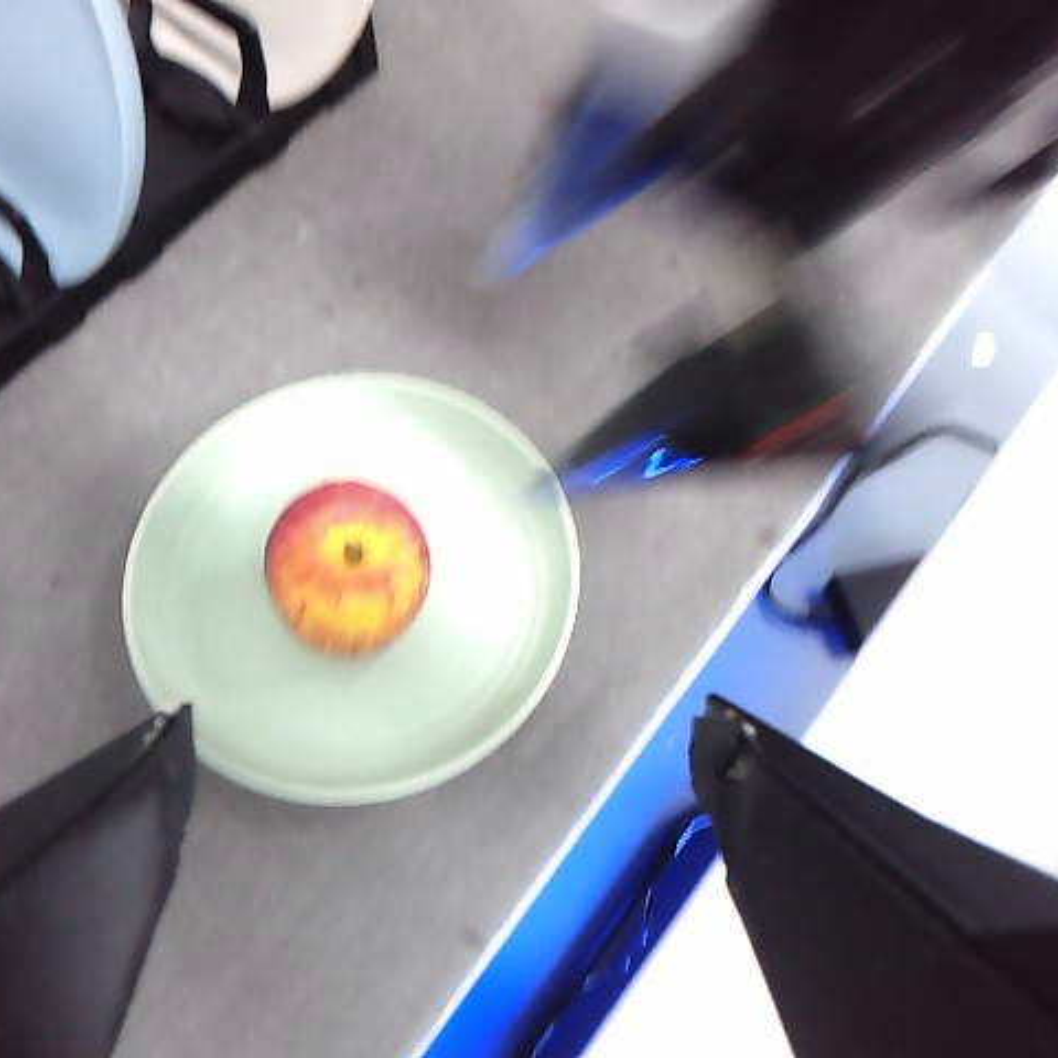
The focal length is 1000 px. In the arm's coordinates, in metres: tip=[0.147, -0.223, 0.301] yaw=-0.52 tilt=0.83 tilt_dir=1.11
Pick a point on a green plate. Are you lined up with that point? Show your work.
Green plate: at (305, 726)
Where the gripper would land, going straight down: (500, 941)
Offset right in the picture ≈ -0.082 m
Offset up in the picture ≈ 0.087 m
Picture right, in the arm's axes = (cos(yaw), sin(yaw)) = (cos(-0.52), sin(-0.52)) = (0.868, -0.497)
Picture up, in the arm's axes = (-sin(yaw), cos(yaw)) = (0.497, 0.868)
Move = offset right * picture right + offset up * picture up = -0.082 * (0.868, -0.497) + 0.087 * (0.497, 0.868) = (-0.028, 0.116) m
New position = tip + move = (0.147, -0.223) + (-0.028, 0.116) = (0.119, -0.107) m
Distance to move = sqrt((-0.028)^2 + 0.116^2) = 0.119 m
Lined up (within 0.02 m)? 0.119 >= 0.02, so no
